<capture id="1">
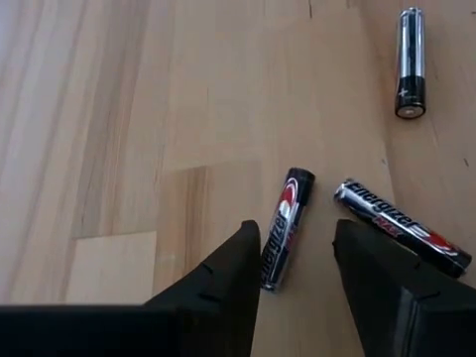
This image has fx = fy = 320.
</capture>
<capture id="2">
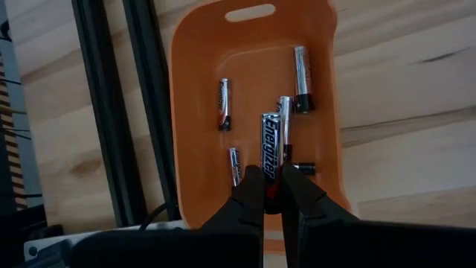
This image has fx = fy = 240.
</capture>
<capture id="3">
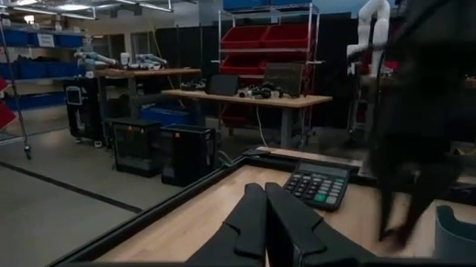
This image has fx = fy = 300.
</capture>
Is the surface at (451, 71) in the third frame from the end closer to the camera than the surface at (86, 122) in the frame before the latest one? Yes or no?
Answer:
Yes
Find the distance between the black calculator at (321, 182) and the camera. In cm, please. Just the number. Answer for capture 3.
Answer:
61.8
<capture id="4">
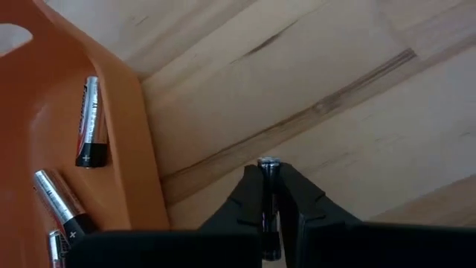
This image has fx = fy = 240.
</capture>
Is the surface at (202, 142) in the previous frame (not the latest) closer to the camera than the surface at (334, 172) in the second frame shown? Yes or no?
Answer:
No
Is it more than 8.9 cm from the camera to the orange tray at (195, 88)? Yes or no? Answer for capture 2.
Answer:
Yes
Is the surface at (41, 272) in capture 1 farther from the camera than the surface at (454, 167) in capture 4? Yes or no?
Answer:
Yes
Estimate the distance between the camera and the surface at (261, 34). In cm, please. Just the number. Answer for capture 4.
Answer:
11.2
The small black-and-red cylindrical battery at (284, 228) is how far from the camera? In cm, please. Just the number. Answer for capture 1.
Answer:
10.7
